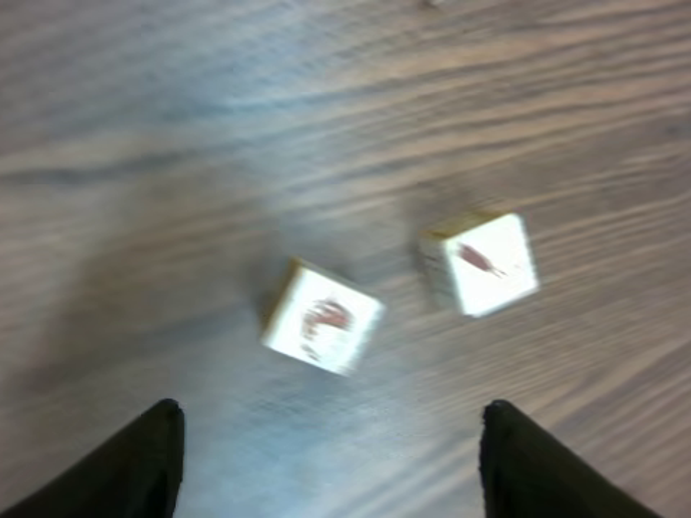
Q1. So how far away from us is the spot at (572, 357) in this picture?
A1. 22.4 cm.

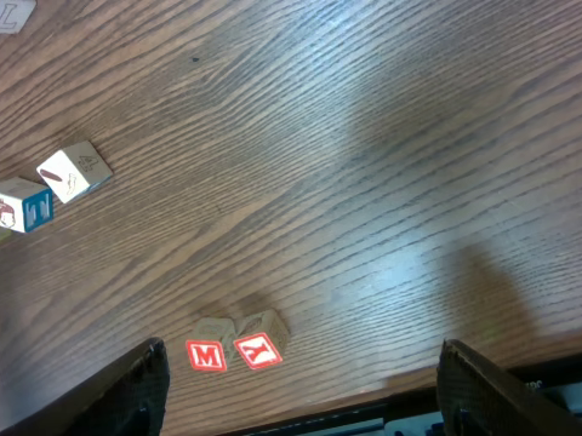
Q2. So how far away from us is the spot at (67, 331) in this picture?
A2. 38.6 cm.

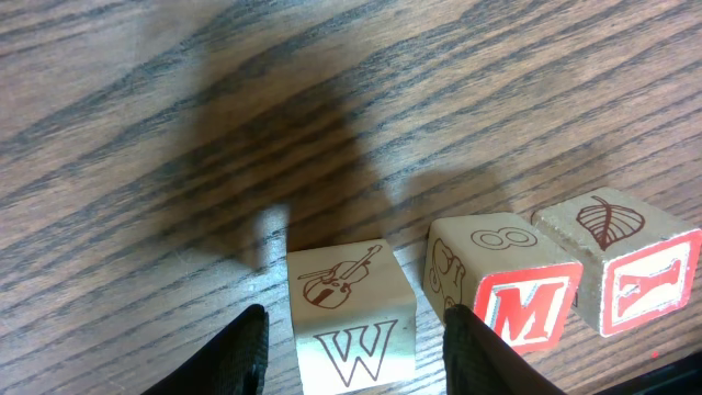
Q3. So how far away from us is the spot at (632, 269) in this picture?
A3. 9.6 cm.

